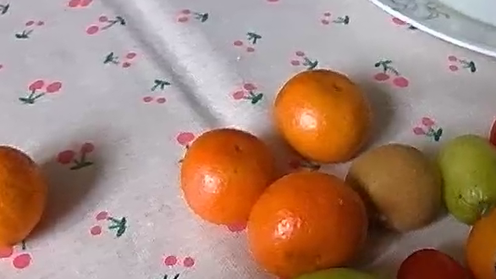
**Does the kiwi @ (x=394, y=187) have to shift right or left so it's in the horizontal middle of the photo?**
left

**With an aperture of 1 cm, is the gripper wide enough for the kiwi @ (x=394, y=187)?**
no

